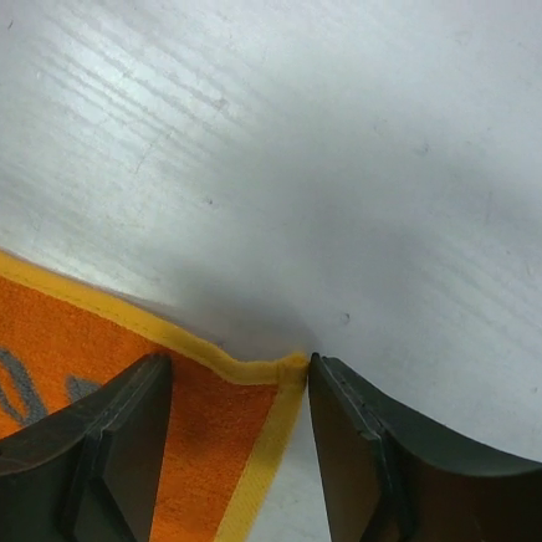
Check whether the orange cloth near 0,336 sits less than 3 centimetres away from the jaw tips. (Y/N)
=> N.
